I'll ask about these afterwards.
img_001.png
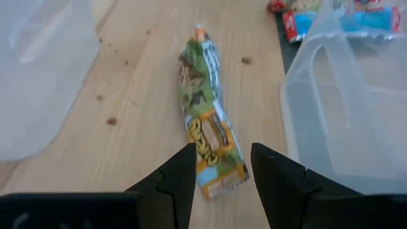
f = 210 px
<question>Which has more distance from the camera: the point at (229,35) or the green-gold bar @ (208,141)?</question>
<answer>point at (229,35)</answer>
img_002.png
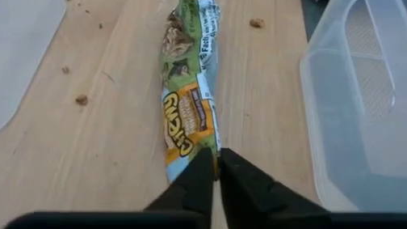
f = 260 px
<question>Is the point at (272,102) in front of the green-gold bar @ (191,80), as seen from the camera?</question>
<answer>No.</answer>
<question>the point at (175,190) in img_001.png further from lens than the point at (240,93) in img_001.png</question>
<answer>No.</answer>
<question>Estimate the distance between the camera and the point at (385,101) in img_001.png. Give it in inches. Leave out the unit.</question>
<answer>7.7</answer>
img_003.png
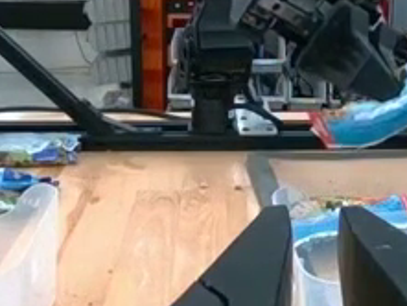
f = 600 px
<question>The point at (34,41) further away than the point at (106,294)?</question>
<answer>Yes.</answer>
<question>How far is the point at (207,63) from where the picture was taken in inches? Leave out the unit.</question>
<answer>28.7</answer>
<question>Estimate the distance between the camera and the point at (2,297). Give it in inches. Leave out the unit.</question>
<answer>13.3</answer>
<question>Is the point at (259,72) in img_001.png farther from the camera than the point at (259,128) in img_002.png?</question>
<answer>Yes.</answer>
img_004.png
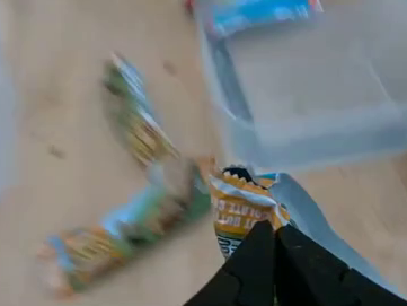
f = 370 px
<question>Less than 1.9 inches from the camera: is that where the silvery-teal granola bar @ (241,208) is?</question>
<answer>No.</answer>
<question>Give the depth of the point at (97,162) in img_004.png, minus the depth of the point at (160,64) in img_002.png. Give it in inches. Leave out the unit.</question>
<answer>5.5</answer>
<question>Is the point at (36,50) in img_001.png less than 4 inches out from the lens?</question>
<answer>No.</answer>
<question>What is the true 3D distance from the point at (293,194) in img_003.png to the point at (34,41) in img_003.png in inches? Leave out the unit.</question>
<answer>164.3</answer>
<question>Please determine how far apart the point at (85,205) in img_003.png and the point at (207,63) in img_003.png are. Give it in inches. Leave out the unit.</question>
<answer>9.1</answer>
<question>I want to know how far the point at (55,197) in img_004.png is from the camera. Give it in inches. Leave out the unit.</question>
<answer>11.4</answer>
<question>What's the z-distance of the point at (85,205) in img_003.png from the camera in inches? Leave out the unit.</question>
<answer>24.2</answer>
